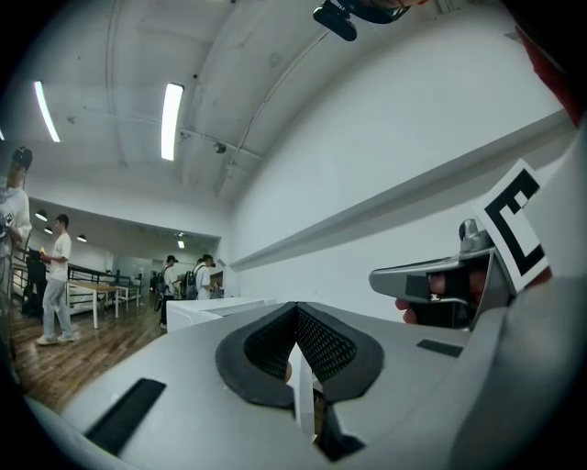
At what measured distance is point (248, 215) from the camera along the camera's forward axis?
217.2 cm

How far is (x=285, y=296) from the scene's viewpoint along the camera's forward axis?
1.370 m

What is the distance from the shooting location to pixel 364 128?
0.762 m

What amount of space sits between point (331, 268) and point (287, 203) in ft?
2.408

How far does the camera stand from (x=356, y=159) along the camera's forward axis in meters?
0.795

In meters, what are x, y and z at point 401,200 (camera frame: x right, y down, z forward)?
(0.621, -0.195, 0.685)

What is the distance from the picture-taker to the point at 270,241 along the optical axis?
1.460 m

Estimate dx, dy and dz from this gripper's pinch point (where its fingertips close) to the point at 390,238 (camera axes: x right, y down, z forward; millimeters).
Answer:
(543, -27, 602)

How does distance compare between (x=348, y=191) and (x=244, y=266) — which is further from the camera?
(x=244, y=266)

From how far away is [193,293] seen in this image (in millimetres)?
1741

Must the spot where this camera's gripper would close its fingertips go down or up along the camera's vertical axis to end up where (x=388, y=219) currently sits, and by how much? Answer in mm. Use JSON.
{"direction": "up", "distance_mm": 136}

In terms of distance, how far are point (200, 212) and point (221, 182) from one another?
0.833m

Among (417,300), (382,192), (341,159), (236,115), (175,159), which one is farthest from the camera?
(175,159)

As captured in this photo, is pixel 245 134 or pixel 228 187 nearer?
pixel 245 134

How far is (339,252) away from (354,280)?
0.220 m

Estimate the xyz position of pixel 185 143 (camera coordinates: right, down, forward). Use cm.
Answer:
(-179.9, -148.2, 167.8)

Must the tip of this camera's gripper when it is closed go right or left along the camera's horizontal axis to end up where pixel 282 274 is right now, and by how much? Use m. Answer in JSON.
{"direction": "left", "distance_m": 0.142}

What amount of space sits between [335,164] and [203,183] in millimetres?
3106

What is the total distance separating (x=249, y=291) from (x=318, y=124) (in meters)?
2.419

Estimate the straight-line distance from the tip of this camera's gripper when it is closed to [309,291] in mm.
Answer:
1117

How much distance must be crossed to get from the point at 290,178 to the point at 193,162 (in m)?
2.242

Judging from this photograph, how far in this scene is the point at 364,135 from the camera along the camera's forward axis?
75.9 centimetres

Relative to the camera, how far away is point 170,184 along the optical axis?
237.6 cm

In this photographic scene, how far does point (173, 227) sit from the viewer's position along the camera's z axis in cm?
229.9

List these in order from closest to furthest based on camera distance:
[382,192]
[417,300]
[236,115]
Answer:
[417,300] → [382,192] → [236,115]

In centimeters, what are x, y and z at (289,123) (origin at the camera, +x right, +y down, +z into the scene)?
(-8.5, -157.5, 166.8)
